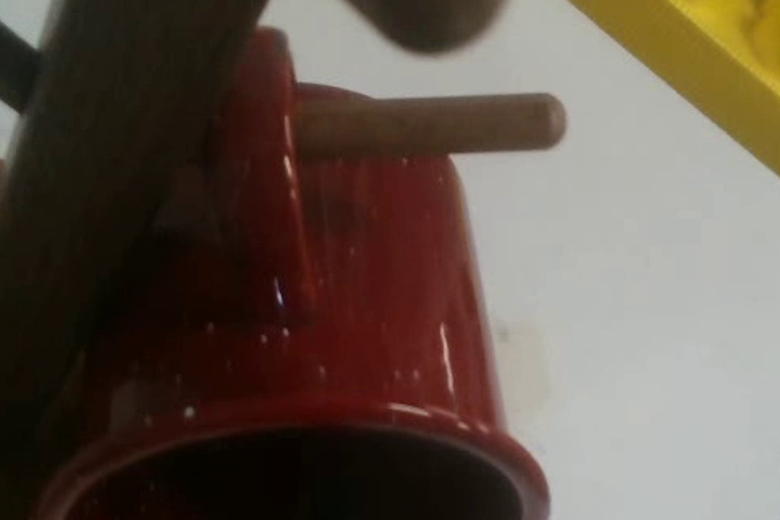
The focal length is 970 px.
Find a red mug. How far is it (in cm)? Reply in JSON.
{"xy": [290, 354], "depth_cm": 16.3}
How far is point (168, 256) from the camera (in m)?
0.180
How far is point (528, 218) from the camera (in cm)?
40.4
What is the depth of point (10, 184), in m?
0.157
